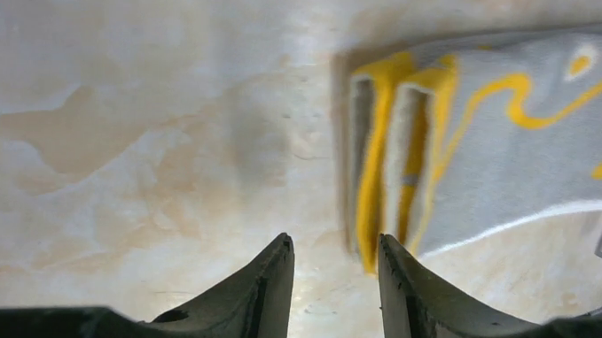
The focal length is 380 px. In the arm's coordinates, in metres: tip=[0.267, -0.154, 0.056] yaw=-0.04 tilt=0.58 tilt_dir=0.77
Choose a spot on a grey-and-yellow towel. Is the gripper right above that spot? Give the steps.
Grey-and-yellow towel: pixel (512, 124)
Spot straight below the gripper: (297, 198)
Gap right in the image: about 0.113 m
Gap up in the image: about 0.029 m
Image right, in the arm's axes = (cos(yaw), sin(yaw)) = (cos(-0.04), sin(-0.04)) = (0.999, -0.040)
Image up, in the arm's axes = (-sin(yaw), cos(yaw)) = (0.040, 0.999)
Move = gap right * image right + gap up * image up = 0.113 * (0.999, -0.040) + 0.029 * (0.040, 0.999) = (0.114, 0.024) m
Goal = tip + move = (0.267, -0.154) + (0.114, 0.024) = (0.381, -0.130) m
Distance to move = sqrt(0.114^2 + 0.024^2) = 0.116 m
Lined up (within 0.02 m)? 0.116 >= 0.02, so no
